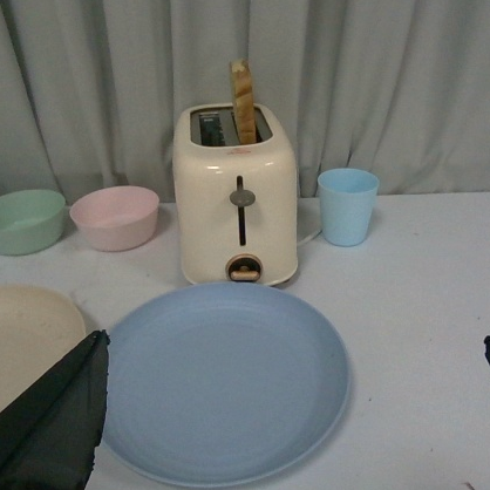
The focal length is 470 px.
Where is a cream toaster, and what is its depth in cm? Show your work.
Location: (235, 188)
Edge pixels: (175, 194), (297, 194)
Apparent span = 297 - 175 = 122 px
Physical span ≈ 12.9 cm
Depth = focal length * physical span / apparent span = 470 * 12.9 / 122 = 49.7 cm
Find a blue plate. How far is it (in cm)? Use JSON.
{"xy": [230, 380], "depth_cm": 42.1}
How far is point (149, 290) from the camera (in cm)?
55.1
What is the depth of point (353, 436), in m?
0.37
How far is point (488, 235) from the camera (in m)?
0.63
